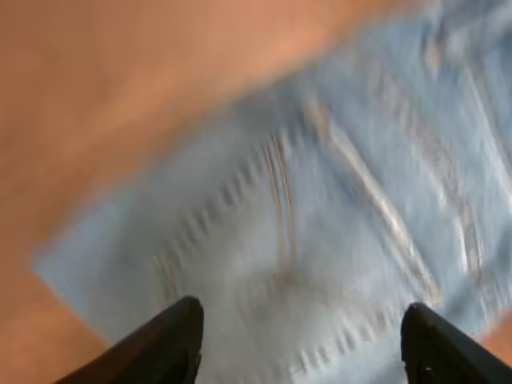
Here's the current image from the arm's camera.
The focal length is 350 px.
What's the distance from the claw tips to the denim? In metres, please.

0.160 m

